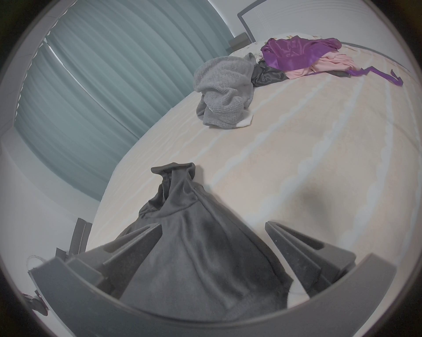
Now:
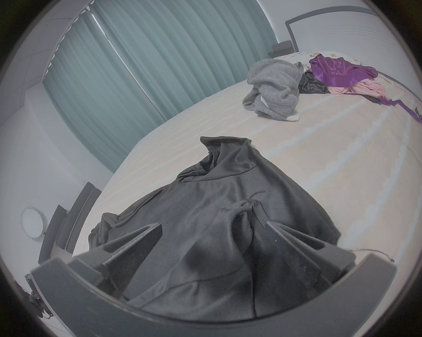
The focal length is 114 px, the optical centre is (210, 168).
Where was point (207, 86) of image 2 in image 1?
[171, 96]
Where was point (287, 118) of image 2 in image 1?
[237, 125]
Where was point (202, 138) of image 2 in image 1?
[153, 169]
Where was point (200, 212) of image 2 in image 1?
[159, 251]
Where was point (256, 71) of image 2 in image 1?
[199, 76]
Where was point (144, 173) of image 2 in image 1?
[119, 207]
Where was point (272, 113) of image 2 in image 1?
[219, 123]
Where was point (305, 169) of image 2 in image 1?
[253, 194]
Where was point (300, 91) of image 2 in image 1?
[254, 85]
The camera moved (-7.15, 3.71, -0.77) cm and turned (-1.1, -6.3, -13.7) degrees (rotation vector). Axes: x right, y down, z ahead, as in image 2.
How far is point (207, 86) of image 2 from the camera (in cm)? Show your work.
Match in image 1: (171, 96)
Lens distortion: too large to triangulate
Estimated depth ≈ 114.0 cm
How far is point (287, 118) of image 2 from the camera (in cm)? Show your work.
Match in image 1: (237, 125)
Lens distortion: too large to triangulate
Estimated depth ≈ 19.5 cm
